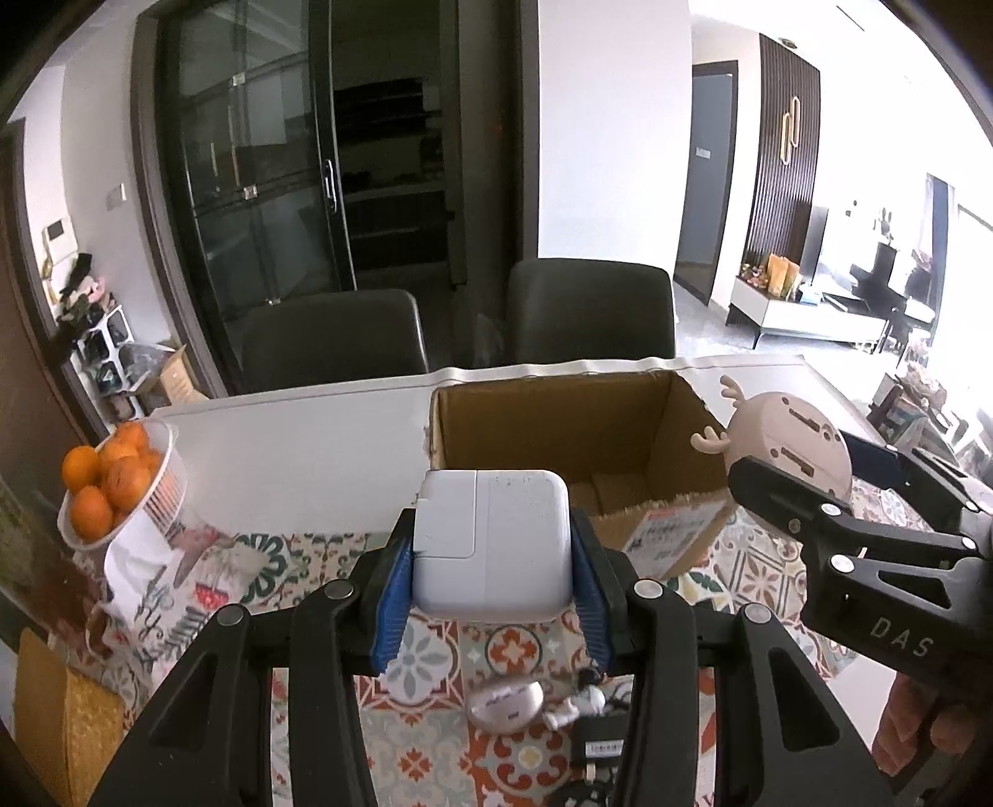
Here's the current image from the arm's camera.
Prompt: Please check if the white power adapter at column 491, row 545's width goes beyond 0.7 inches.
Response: yep

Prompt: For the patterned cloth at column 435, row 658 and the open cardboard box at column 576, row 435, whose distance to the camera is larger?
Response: The open cardboard box sits farther back.

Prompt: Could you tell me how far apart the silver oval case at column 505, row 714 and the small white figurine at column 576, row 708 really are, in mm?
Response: Approximately 55 millimeters.

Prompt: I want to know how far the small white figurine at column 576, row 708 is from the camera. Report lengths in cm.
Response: It's about 22.7 centimeters away.

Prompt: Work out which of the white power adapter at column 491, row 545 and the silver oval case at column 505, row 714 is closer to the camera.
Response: It looks like the white power adapter is nearer.

